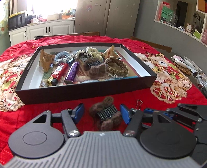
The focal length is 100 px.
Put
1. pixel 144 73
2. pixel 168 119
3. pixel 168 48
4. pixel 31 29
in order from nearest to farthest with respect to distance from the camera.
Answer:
pixel 168 119
pixel 144 73
pixel 168 48
pixel 31 29

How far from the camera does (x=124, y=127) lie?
15.0 centimetres

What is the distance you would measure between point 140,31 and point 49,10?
5.891ft

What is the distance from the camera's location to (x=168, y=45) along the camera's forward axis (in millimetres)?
866

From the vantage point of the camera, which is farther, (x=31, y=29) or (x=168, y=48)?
(x=31, y=29)

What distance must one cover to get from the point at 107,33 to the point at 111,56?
46.85 inches

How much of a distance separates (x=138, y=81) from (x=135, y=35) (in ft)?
4.925

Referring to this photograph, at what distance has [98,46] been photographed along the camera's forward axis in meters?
0.346

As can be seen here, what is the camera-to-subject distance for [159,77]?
28.8 centimetres

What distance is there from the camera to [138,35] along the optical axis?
133.0 cm

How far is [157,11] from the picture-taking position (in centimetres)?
86.4

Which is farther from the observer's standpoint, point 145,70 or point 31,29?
point 31,29

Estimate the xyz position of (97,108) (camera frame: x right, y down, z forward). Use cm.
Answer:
(-0.8, 4.0, 14.3)

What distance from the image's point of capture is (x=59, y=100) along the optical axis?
0.554 feet

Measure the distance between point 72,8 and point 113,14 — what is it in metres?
0.872

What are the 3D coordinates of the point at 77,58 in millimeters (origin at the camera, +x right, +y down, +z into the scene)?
(-72, -67, 266)

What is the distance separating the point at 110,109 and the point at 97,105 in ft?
0.067

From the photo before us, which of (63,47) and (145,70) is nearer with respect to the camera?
(145,70)

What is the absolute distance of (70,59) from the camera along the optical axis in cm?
26.1

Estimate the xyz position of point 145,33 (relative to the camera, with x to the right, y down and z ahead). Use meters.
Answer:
(0.632, -0.724, 1.190)

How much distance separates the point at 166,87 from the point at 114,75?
0.568 ft

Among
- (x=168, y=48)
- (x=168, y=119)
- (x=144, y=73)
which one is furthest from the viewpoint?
(x=168, y=48)

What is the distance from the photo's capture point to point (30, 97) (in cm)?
14.0
